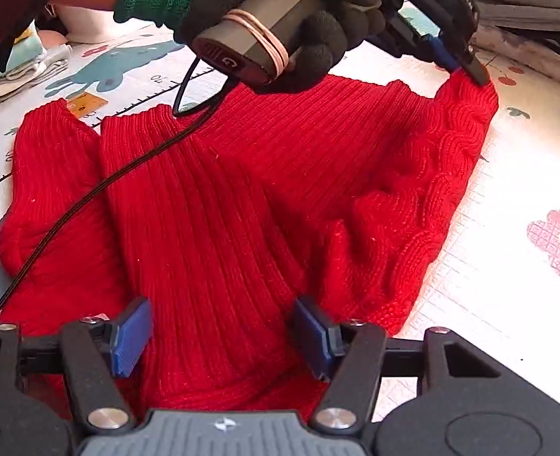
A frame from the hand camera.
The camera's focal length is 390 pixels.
the printed play mat located at (539,155) z distance from camera:
26.1 cm
farthest of the spot at (16,394) and the red ribbed knit sweater located at (227,196):
the red ribbed knit sweater located at (227,196)
the red ribbed knit sweater located at (227,196) to the printed play mat located at (539,155) straight line:
25.1 cm
spatial distance the spot at (540,225) to the spot at (315,184):
15.3 cm
the spot at (517,227) observed depth:
21.1 cm
the spot at (95,223) depth estimate:
22.4 cm
